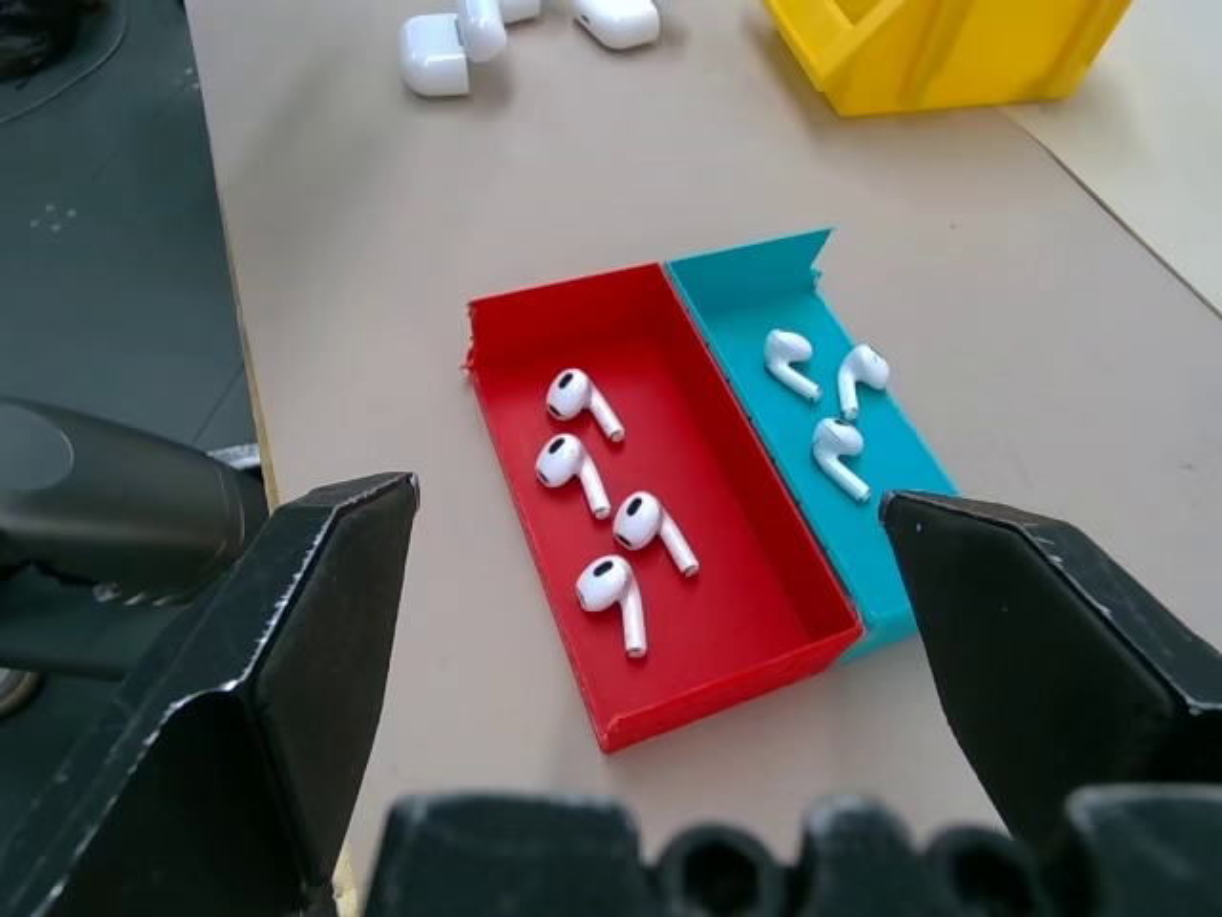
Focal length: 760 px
grip width for the red tray near (766, 619) (millimeters) = 79
Distance (the blue tray near (749, 291), the red tray near (766, 619)) (millimeters) = 136
deeper of the earbud near (642, 520) and the blue tray near (749, 291) = blue tray
camera-to-red tray near (766, 619) distance (millimeters) = 227
